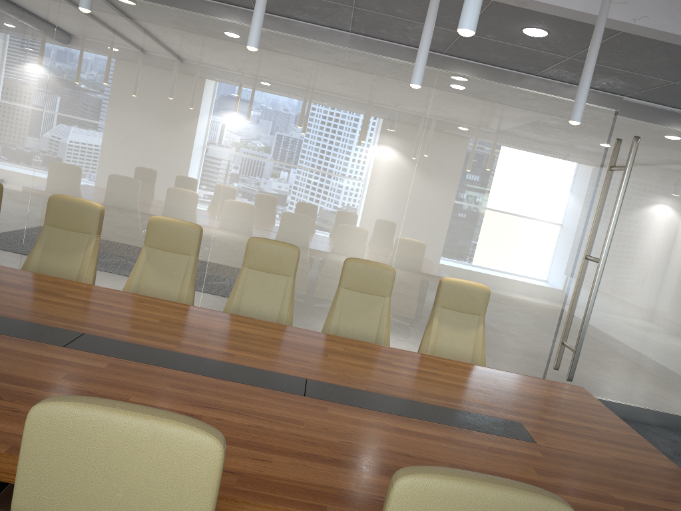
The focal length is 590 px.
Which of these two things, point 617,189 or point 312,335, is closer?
point 312,335

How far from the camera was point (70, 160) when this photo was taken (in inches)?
249

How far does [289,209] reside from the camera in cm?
644

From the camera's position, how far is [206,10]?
6.12 meters

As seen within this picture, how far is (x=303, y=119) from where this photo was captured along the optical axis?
20.7ft

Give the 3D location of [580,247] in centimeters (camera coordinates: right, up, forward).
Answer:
(266, 9, 655)

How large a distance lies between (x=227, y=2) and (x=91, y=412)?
223 inches

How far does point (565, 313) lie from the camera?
6.68 meters

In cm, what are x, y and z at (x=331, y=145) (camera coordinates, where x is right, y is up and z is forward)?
(-10, 119, 635)

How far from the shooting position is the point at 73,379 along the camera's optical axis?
8.45 ft

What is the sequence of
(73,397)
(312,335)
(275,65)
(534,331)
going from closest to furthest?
1. (73,397)
2. (312,335)
3. (275,65)
4. (534,331)

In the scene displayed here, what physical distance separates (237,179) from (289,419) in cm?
413

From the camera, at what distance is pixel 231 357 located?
10.8 feet

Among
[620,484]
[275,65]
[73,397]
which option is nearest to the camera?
[73,397]

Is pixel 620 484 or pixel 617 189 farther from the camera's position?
pixel 617 189

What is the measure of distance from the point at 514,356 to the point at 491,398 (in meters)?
3.30

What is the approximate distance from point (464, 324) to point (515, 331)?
2.06 meters

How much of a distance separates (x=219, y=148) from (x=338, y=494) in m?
4.85

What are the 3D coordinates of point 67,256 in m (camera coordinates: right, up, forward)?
(-2.14, -0.01, 4.62)

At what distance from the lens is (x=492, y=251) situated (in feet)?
21.5

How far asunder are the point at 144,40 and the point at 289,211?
2.34 metres

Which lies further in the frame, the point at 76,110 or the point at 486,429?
the point at 76,110

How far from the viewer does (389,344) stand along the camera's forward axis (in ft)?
15.5
